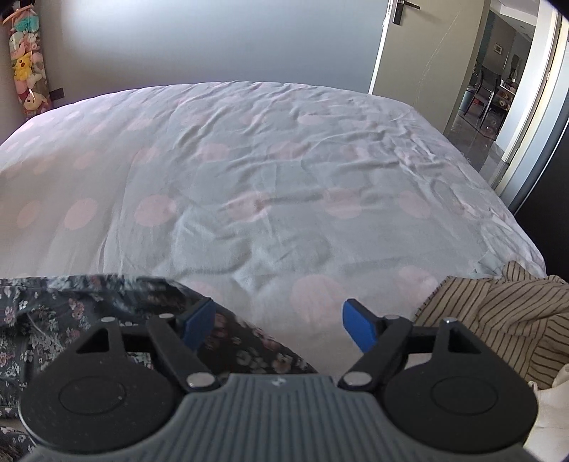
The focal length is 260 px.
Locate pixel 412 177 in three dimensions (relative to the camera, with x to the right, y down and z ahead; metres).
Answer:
(0.287, -0.133, 0.519)

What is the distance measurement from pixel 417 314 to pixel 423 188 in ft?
1.028

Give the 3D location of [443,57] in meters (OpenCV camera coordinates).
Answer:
(1.125, -1.259, 1.256)

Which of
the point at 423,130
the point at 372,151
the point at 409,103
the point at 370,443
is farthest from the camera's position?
the point at 409,103

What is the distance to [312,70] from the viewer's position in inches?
57.23

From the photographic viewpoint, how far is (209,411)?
45 millimetres

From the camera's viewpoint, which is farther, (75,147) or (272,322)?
(75,147)

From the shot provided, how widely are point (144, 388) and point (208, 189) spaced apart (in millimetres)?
404

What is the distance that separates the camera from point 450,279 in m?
0.324

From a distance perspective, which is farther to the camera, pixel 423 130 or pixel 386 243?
pixel 423 130

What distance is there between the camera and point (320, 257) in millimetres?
358

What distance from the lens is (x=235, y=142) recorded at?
533mm

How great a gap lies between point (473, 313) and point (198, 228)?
40.3 cm

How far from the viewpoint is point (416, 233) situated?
407 mm

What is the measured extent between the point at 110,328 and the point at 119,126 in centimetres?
70.3

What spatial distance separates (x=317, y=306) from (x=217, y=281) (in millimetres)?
127

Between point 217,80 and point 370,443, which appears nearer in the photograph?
point 370,443

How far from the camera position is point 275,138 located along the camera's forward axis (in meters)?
0.556

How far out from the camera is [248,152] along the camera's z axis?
1.667 ft

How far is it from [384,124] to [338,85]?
107.3cm

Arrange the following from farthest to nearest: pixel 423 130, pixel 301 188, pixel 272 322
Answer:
pixel 423 130 > pixel 301 188 > pixel 272 322

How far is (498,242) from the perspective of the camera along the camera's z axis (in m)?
0.421

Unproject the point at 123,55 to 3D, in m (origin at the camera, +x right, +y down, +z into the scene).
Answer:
(-1.051, -1.215, 1.197)
